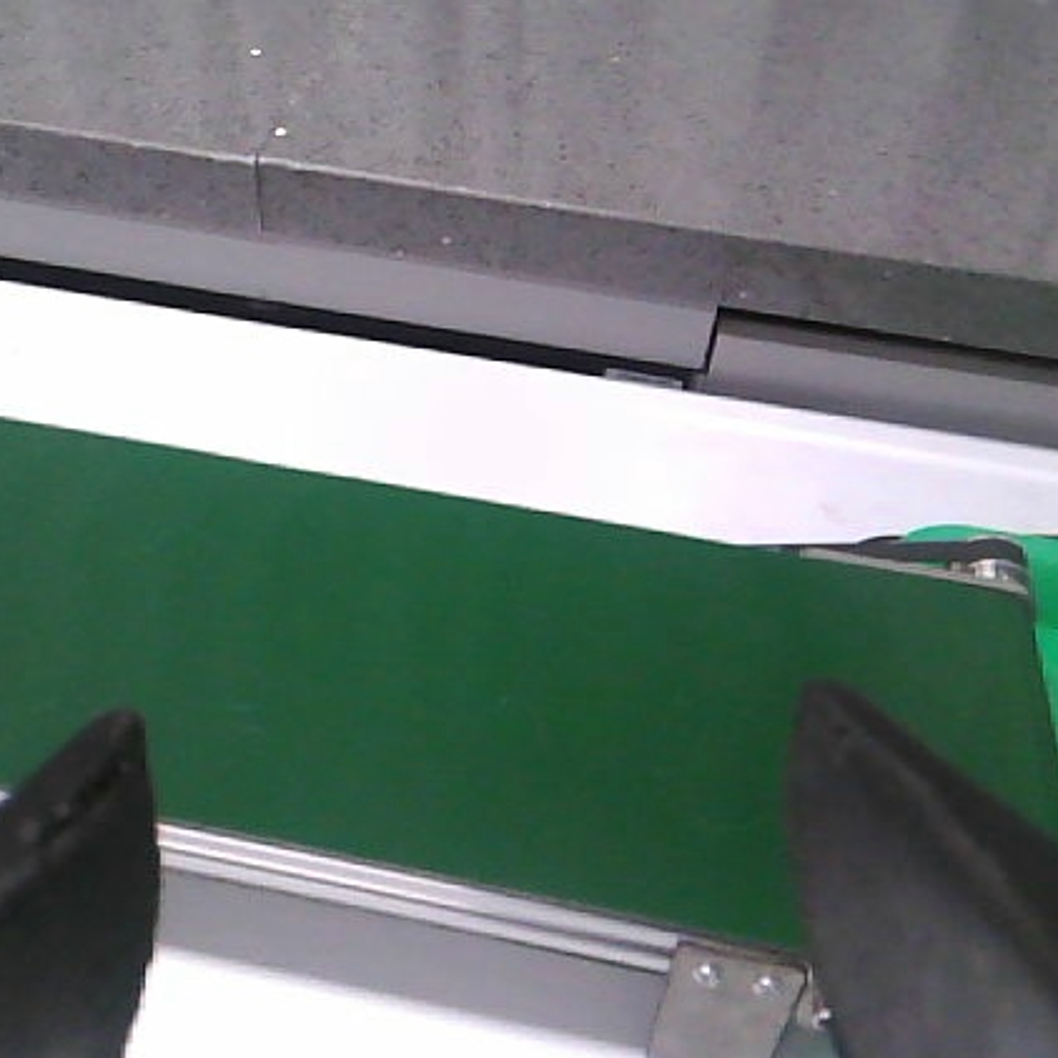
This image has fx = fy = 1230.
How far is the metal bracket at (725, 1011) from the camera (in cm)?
32.7
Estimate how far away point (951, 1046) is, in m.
0.082
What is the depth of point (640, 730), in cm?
37.3
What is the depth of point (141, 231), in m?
0.612
